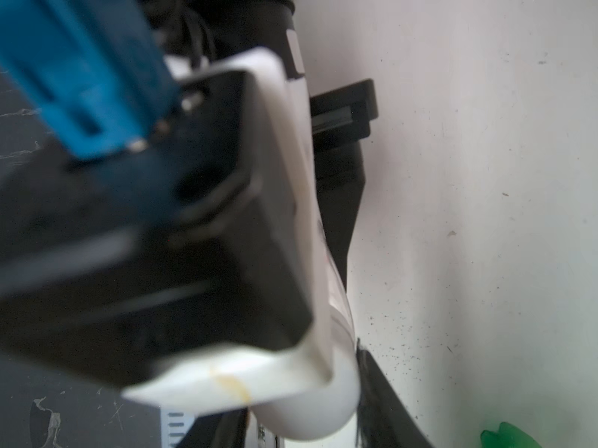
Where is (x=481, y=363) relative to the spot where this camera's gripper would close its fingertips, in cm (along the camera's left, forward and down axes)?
(-22.1, 20.9, 11.0)

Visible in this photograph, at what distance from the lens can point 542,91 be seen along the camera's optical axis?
301 millimetres

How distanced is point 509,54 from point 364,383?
402 mm

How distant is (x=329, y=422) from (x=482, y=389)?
32.5 centimetres

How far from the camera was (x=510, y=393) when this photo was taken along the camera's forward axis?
1.003 feet

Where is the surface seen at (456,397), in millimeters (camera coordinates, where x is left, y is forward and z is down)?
(-192, 305, 197)

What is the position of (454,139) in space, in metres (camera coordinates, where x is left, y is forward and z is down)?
(-0.189, 0.300, -0.096)

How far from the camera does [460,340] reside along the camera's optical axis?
11.96 inches

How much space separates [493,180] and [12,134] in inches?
22.15

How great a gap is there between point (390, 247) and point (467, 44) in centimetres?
24.8

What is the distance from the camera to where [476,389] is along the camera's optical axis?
30.5 centimetres

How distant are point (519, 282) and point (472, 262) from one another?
0.208 ft

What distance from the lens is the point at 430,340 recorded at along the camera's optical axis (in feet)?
0.995

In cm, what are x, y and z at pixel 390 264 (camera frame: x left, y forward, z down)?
(-11.1, 30.1, 4.5)

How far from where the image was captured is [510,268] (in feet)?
0.996

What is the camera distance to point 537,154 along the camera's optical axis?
302 mm

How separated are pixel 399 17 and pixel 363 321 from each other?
1.125 ft

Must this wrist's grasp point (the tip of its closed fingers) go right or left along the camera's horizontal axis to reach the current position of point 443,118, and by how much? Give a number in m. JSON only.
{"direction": "right", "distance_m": 0.172}

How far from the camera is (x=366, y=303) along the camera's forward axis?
0.988 feet

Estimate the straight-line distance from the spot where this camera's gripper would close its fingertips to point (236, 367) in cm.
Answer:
5.9

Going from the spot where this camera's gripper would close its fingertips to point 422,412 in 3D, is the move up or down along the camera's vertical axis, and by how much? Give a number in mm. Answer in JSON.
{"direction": "down", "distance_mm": 163}

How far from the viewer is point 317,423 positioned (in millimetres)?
93
